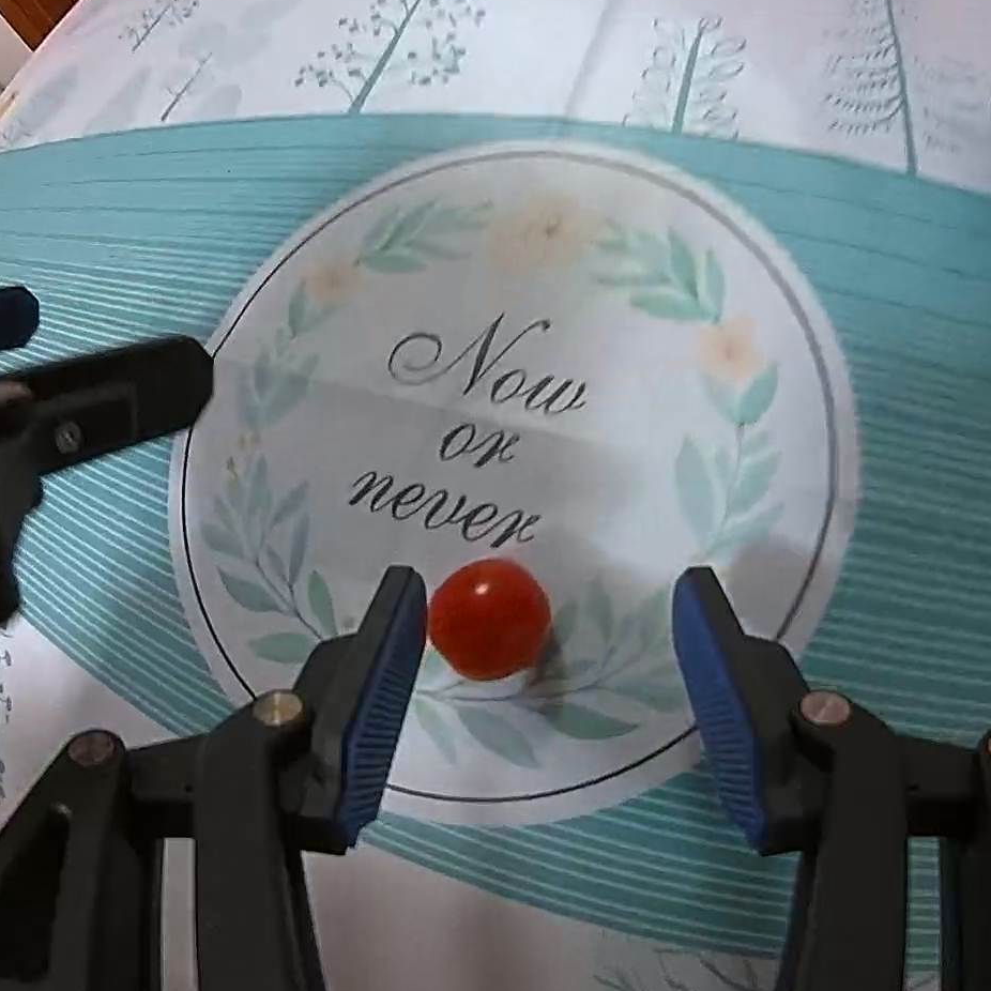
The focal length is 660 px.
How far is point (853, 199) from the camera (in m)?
0.18
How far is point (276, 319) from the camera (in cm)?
19.8
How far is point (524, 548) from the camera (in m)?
0.16
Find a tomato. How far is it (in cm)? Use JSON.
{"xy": [489, 614], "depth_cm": 13.3}
